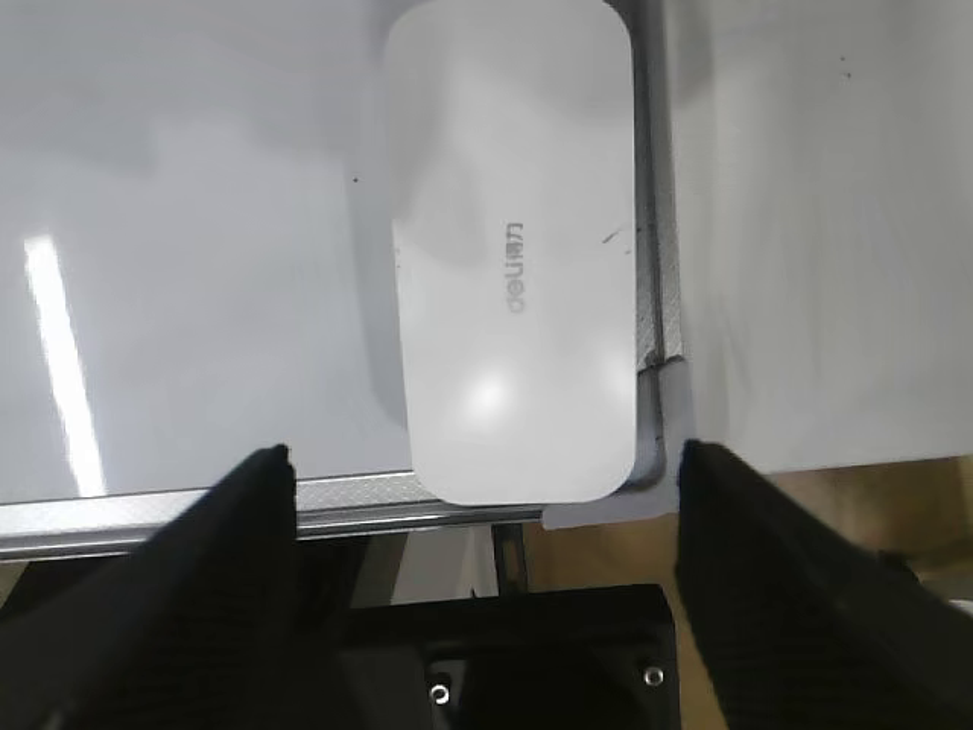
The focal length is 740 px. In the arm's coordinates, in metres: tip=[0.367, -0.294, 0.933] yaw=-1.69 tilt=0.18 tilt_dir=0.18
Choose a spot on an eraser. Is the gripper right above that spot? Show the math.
Eraser: pixel (511, 251)
Spot straight below the gripper: (493, 354)
Error right in the image ≈ 0.005 m
Error up in the image ≈ 0.028 m
Image right, in the arm's axes = (cos(yaw), sin(yaw)) = (cos(-1.69), sin(-1.69)) = (-0.119, -0.993)
Image up, in the arm's axes = (-sin(yaw), cos(yaw)) = (0.993, -0.119)
Move = error right * image right + error up * image up = 0.005 * (-0.119, -0.993) + 0.028 * (0.993, -0.119) = (0.027, -0.008) m
New position = tip + move = (0.367, -0.294) + (0.027, -0.008) = (0.394, -0.302) m
Distance to move = sqrt(0.027^2 + (-0.008)^2) = 0.028 m
Lined up (within 0.02 m)? 0.028 >= 0.02, so no
